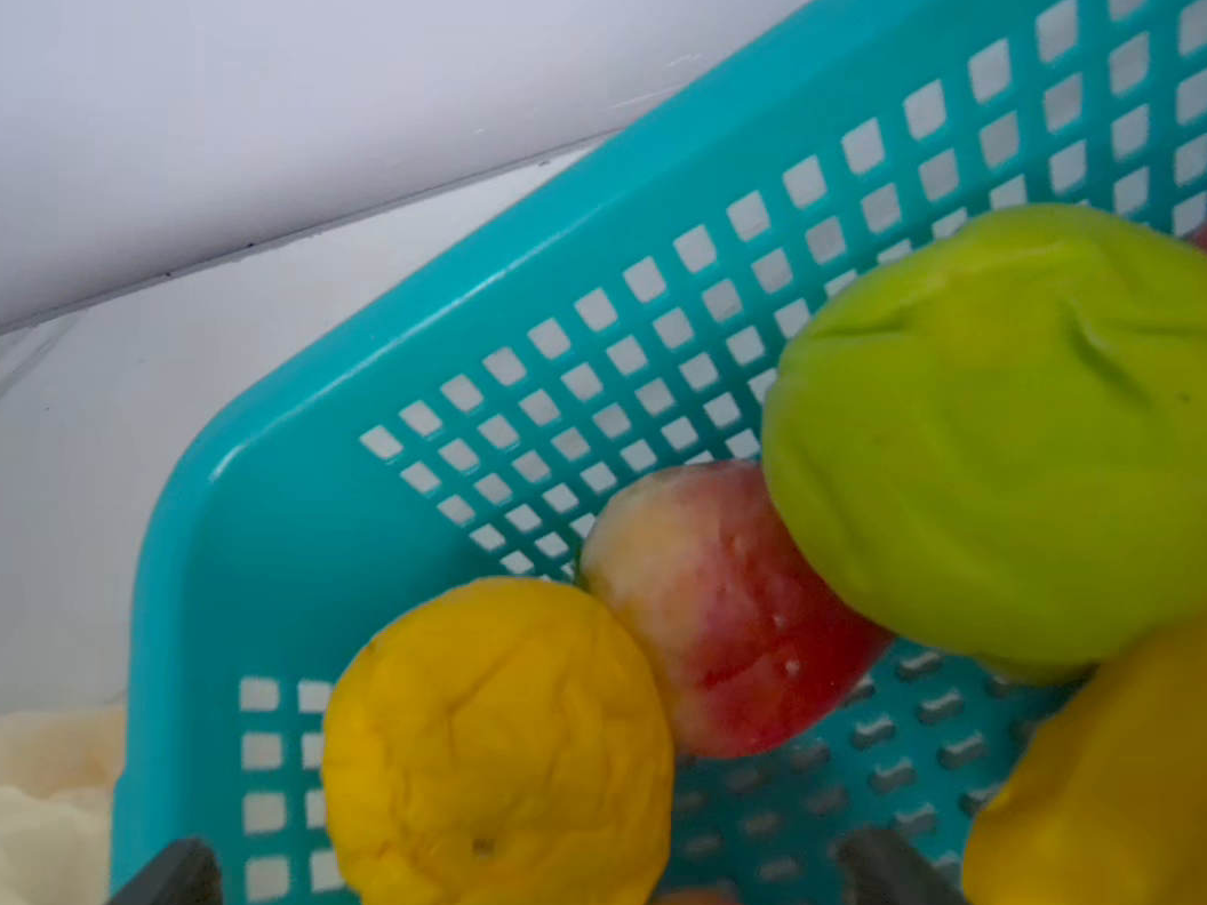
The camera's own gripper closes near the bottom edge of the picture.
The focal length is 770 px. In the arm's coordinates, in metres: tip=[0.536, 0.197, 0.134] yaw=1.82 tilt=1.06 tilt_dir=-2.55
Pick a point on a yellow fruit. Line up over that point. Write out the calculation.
Yellow fruit: at (500, 733)
Where the gripper would land: (661, 871)
Offset right in the image ~ -0.017 m
Offset up in the image ~ 0.019 m
Image right, in the arm's axes = (cos(yaw), sin(yaw)) = (cos(1.82), sin(1.82)) = (-0.247, 0.969)
Image up, in the arm's axes = (-sin(yaw), cos(yaw)) = (-0.969, -0.247)
Move = offset right * image right + offset up * image up = -0.017 * (-0.247, 0.969) + 0.019 * (-0.969, -0.247) = (-0.014, -0.021) m
Target = tip + move = (0.536, 0.197) + (-0.014, -0.021) = (0.522, 0.176) m
Length of the move = sqrt((-0.014)**2 + (-0.021)**2) = 0.025 m
Already lined up (within 0.02 m)? 0.025 >= 0.02, so no
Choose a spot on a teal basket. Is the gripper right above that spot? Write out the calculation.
Teal basket: at (1094, 42)
Where the gripper would land: (661, 871)
Offset right in the image ~ 0.093 m
Offset up in the image ~ 0.107 m
Image right, in the arm's axes = (cos(yaw), sin(yaw)) = (cos(1.82), sin(1.82)) = (-0.247, 0.969)
Image up, in the arm's axes = (-sin(yaw), cos(yaw)) = (-0.969, -0.247)
Move = offset right * image right + offset up * image up = 0.093 * (-0.247, 0.969) + 0.107 * (-0.969, -0.247) = (-0.127, 0.064) m
Target = tip + move = (0.536, 0.197) + (-0.127, 0.064) = (0.409, 0.261) m
Length of the move = sqrt((-0.127)**2 + 0.064**2) = 0.142 m
Lined up (within 0.02 m)? 0.142 >= 0.02, so no
